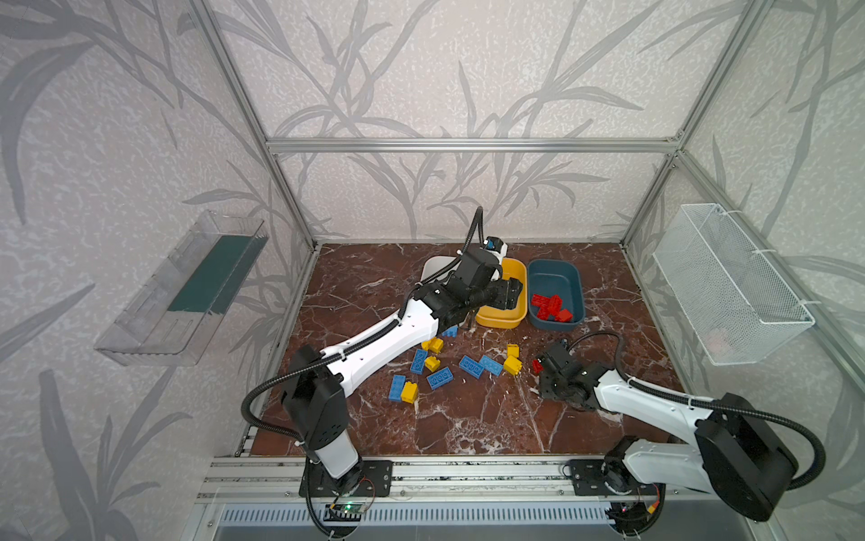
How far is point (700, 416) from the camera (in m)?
0.46
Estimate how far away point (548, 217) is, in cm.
120.1
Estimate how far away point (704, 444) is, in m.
0.43
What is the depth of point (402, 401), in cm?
86.1
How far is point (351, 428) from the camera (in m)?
0.83
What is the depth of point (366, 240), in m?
1.26
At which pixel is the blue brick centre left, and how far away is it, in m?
(470, 365), 0.907 m
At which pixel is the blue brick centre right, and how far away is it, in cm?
(486, 363), 93.0 cm
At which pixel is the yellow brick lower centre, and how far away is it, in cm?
(512, 364), 90.3 cm
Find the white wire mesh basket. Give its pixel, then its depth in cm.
(739, 307), 64.2 cm
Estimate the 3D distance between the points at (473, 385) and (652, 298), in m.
0.70
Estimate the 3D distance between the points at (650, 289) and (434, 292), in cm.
91.0
